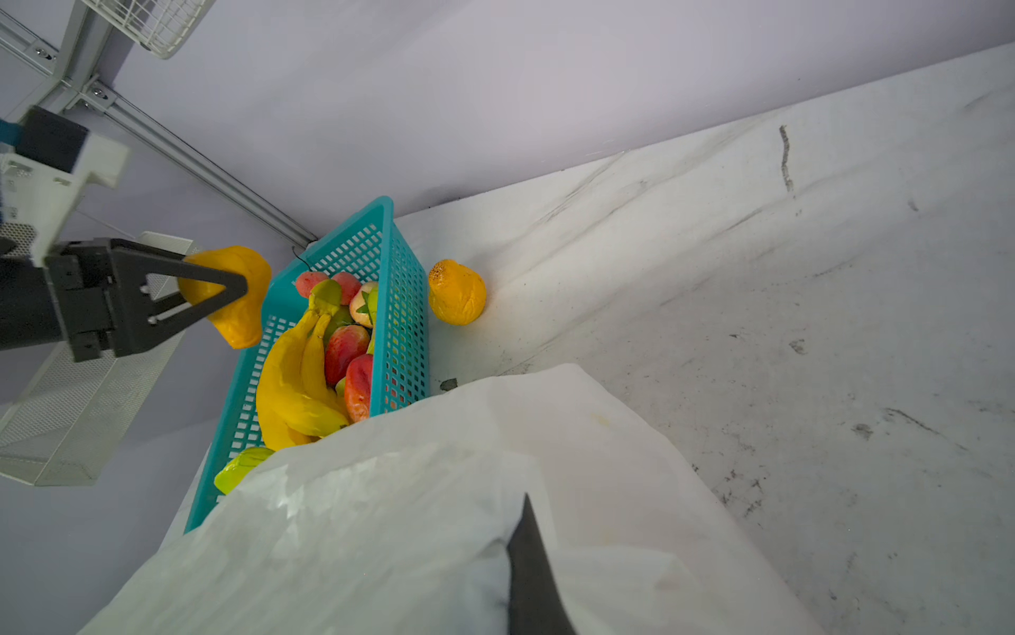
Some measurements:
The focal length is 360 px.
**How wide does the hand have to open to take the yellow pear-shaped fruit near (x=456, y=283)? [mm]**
Around 66 millimeters.

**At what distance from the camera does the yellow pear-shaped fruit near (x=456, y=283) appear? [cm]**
Around 36.7 centimeters.

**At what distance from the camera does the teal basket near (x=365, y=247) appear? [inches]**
Around 19.0 inches.

